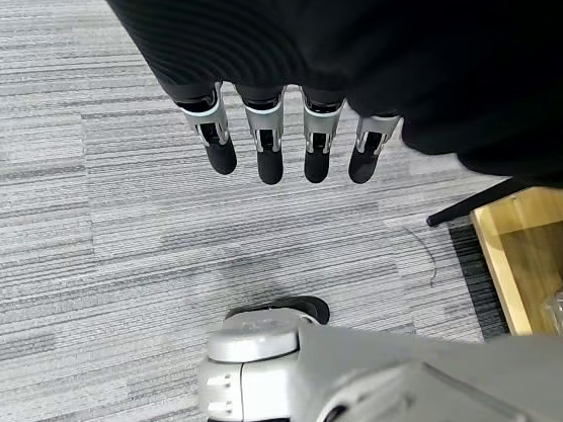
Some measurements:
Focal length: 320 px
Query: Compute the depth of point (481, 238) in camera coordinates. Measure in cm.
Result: 57 cm.
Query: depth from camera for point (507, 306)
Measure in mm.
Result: 522 mm.
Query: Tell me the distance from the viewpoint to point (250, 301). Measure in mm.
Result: 536 mm.
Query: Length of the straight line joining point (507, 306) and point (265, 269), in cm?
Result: 42 cm.
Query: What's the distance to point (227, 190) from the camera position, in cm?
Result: 59 cm.
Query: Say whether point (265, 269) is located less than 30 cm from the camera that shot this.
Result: No.
